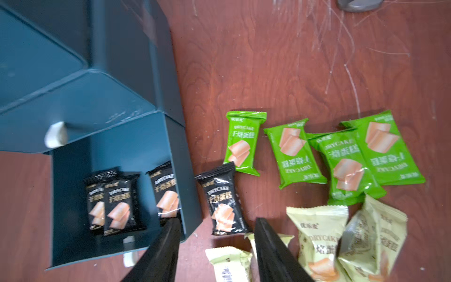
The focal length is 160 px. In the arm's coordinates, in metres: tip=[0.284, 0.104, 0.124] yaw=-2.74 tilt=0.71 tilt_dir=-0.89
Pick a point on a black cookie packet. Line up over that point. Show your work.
Black cookie packet: pixel (216, 181)
Spot straight below the gripper: (238, 204)
Gap right in the picture ≈ -0.026 m
Gap up in the picture ≈ 0.024 m
Picture right, in the arm's axes = (cos(yaw), sin(yaw)) = (cos(-2.74), sin(-2.74)) = (-0.920, -0.391)
Picture up, in the arm's axes = (-sin(yaw), cos(yaw)) = (0.391, -0.920)
Move = gap right × picture right + gap up × picture up = -0.026 × (-0.920, -0.391) + 0.024 × (0.391, -0.920) = (0.033, -0.012) m
Target = tip + move = (0.284, 0.104) + (0.033, -0.012) = (0.317, 0.092) m
Distance to move = √(0.033² + (-0.012)²) = 0.035 m
Lined up before the move (within 0.02 m)? 0.035 ≥ 0.02, so no
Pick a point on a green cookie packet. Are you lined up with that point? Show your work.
Green cookie packet: pixel (298, 166)
Spot straight below the gripper: (238, 204)
Gap right in the picture ≈ 0.069 m
Gap up in the picture ≈ 0.039 m
Picture right, in the arm's axes = (cos(yaw), sin(yaw)) = (cos(-2.74), sin(-2.74)) = (-0.920, -0.391)
Picture up, in the arm's axes = (-sin(yaw), cos(yaw)) = (0.391, -0.920)
Move = gap right × picture right + gap up × picture up = 0.069 × (-0.920, -0.391) + 0.039 × (0.391, -0.920) = (-0.048, -0.063) m
Target = tip + move = (0.284, 0.104) + (-0.048, -0.063) = (0.236, 0.041) m
Distance to move = √((-0.048)² + (-0.063)²) = 0.079 m
Lined up (within 0.02 m)? 0.079 ≥ 0.02, so no
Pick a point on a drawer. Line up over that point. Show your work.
Drawer: pixel (135, 146)
Spot straight below the gripper: (238, 204)
Gap right in the picture ≈ -0.169 m
Gap up in the picture ≈ 0.073 m
Picture right, in the arm's axes = (cos(yaw), sin(yaw)) = (cos(-2.74), sin(-2.74)) = (-0.920, -0.391)
Picture up, in the arm's axes = (-sin(yaw), cos(yaw)) = (0.391, -0.920)
Move = gap right × picture right + gap up × picture up = -0.169 × (-0.920, -0.391) + 0.073 × (0.391, -0.920) = (0.184, -0.001) m
Target = tip + move = (0.284, 0.104) + (0.184, -0.001) = (0.468, 0.103) m
Distance to move = √(0.184² + (-0.001)²) = 0.184 m
Lined up before the move (within 0.02 m)? 0.184 ≥ 0.02, so no
